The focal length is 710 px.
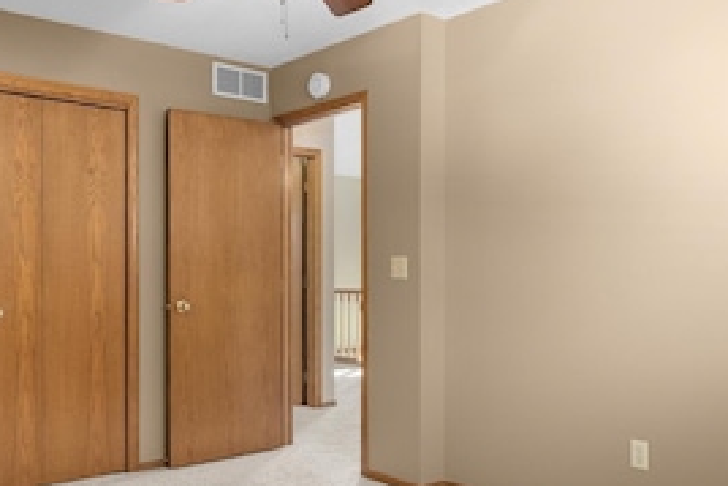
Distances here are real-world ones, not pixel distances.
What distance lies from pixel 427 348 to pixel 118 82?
2234 mm

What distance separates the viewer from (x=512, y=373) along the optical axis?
3.43 meters

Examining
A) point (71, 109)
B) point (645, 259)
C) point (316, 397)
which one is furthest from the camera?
point (316, 397)

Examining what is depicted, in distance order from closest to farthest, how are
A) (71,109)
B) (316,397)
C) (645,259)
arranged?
(645,259)
(71,109)
(316,397)

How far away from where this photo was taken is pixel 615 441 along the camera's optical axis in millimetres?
3044

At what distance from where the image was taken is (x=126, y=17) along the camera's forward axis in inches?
143

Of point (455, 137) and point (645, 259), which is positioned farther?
point (455, 137)

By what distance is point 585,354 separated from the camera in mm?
3175

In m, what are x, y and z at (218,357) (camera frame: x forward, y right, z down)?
(4.11, -0.88, 0.69)

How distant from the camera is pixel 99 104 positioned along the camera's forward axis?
3.80 m

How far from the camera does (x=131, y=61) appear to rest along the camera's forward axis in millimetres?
3950

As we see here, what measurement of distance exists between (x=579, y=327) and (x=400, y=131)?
135cm

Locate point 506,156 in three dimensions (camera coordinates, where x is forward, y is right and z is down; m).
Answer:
(3.49, 0.67, -0.40)

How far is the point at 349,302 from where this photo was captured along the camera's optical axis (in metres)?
8.84

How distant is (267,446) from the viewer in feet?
14.2

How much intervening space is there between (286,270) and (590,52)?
7.12ft

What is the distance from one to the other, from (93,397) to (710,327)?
2.98 m

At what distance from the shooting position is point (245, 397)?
4219mm

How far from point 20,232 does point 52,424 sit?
3.34 feet

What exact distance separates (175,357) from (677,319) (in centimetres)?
257

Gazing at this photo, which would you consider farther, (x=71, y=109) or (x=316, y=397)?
(x=316, y=397)

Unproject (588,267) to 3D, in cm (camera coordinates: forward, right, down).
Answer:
(318, 96, 12)

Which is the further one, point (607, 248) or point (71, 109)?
point (71, 109)
